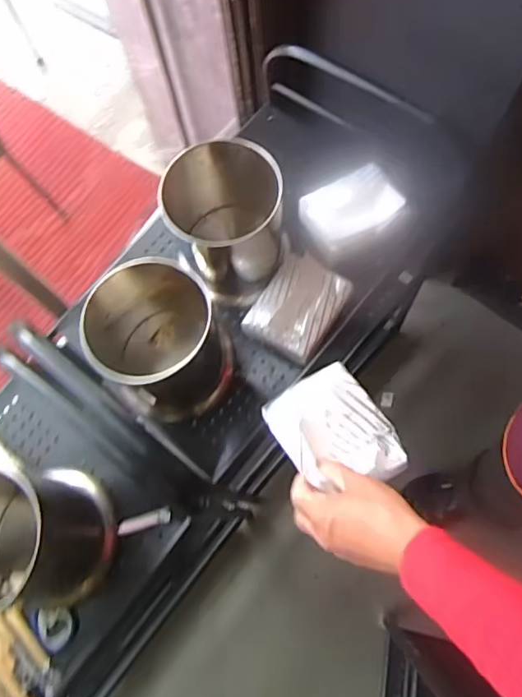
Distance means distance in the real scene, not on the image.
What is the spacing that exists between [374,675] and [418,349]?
25.25 inches

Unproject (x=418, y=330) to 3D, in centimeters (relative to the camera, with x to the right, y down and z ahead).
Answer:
(34.6, -4.6, 125.4)

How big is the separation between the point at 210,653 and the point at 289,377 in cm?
77.3

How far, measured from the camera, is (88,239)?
1459mm

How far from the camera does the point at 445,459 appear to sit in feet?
3.675

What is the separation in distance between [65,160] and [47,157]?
5.0 cm

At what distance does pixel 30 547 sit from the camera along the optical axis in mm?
636

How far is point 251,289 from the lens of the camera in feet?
2.326

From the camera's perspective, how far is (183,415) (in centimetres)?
68.2

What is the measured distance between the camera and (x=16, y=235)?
137.4 cm

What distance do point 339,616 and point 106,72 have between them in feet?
4.597

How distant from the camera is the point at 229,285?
27.90 inches

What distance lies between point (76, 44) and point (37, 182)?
381 mm

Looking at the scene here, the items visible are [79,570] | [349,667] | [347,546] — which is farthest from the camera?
[349,667]

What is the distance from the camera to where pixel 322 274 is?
2.165 feet

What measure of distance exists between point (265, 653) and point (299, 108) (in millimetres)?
1037

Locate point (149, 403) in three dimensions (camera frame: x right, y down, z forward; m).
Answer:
(-0.141, 0.066, 0.681)

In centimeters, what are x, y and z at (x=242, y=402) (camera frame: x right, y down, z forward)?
(-2.6, 6.3, 68.6)

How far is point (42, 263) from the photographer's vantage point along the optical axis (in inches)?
54.28

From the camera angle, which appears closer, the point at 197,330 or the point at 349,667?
the point at 197,330

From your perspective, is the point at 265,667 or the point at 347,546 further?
the point at 265,667

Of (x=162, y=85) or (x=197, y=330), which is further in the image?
(x=162, y=85)

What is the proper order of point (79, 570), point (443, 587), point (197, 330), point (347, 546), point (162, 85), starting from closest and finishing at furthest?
1. point (443, 587)
2. point (347, 546)
3. point (79, 570)
4. point (197, 330)
5. point (162, 85)
